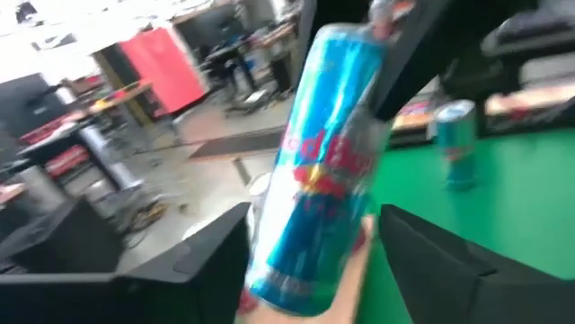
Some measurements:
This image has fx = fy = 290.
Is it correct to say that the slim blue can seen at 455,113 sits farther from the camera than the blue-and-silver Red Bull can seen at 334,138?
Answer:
yes
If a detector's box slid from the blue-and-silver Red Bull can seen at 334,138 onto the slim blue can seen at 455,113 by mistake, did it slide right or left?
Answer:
right
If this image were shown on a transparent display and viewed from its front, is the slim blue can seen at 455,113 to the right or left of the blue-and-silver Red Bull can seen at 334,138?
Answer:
right
